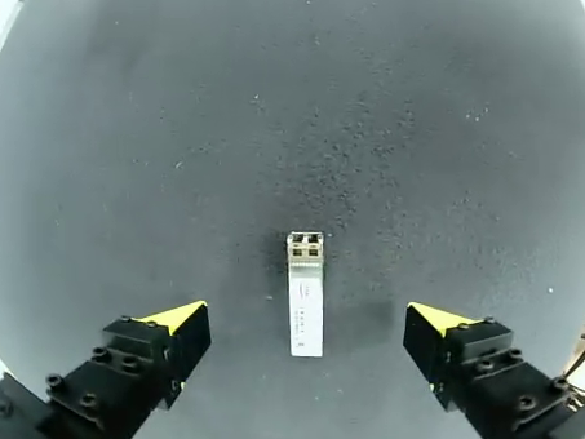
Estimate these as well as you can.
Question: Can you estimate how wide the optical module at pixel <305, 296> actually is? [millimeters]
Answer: 13 millimeters wide.

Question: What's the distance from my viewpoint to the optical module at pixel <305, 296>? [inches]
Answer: Close to 4.1 inches.

